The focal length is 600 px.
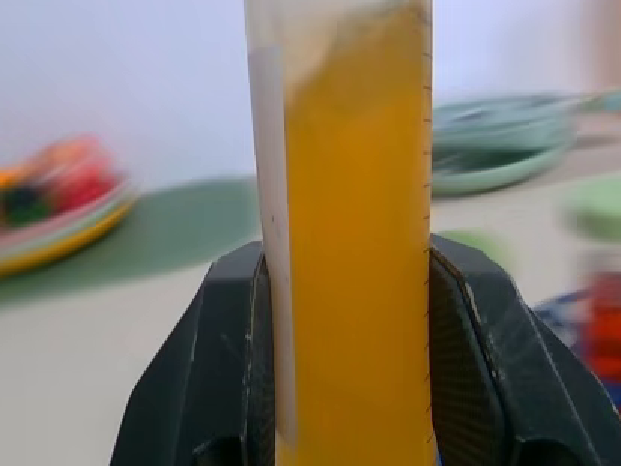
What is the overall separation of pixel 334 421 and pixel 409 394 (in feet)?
0.038

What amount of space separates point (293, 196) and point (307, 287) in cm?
1.3

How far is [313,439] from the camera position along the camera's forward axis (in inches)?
3.44

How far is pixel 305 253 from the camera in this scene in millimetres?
81

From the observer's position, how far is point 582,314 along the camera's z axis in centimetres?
23.3

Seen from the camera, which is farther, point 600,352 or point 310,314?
point 600,352

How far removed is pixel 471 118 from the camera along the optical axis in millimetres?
555

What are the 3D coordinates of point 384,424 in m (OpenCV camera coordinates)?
(0.010, 0.027, 0.086)

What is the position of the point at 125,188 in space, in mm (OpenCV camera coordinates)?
(-187, -45, 596)

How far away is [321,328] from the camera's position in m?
0.083

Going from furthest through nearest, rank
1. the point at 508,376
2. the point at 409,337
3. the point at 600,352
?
the point at 600,352 > the point at 409,337 > the point at 508,376

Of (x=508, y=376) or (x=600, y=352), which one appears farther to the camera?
(x=600, y=352)

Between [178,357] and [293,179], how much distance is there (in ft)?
0.090

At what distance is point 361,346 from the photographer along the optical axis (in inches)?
3.26

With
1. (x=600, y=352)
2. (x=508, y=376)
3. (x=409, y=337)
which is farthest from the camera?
(x=600, y=352)

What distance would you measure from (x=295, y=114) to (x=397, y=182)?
16mm

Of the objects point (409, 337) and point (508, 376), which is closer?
point (508, 376)

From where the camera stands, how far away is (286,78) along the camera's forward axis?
7.8 cm

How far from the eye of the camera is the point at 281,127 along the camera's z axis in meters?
0.080

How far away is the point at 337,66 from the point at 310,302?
0.032 m

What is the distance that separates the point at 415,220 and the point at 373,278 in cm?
1.0

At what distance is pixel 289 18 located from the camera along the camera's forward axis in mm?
76

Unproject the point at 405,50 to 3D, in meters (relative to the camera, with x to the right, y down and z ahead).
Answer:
(0.012, -0.024, 0.077)
